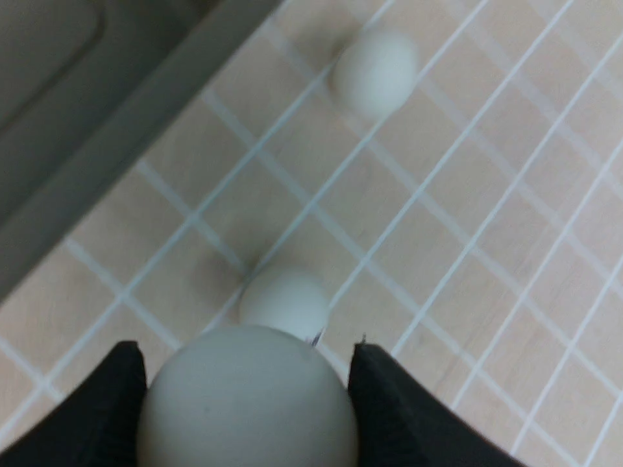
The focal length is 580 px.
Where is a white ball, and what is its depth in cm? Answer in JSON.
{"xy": [246, 402], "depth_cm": 9.6}
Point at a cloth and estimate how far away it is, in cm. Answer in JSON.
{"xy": [466, 227], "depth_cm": 31.7}
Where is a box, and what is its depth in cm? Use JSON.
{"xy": [76, 195], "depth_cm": 17.9}
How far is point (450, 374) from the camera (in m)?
0.299
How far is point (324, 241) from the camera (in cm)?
29.6
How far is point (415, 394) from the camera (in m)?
0.094
